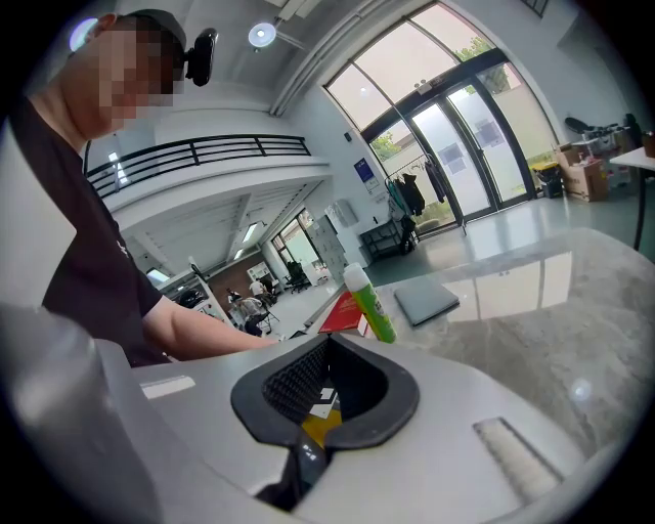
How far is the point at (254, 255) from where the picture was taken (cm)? 535.9 cm.
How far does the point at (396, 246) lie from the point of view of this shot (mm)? 3127 mm.
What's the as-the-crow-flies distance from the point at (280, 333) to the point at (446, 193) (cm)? 439.6 cm.
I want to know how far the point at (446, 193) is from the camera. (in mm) 2306 mm.
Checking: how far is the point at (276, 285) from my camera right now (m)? 5.553 m.
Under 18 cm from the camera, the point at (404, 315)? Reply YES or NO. NO.
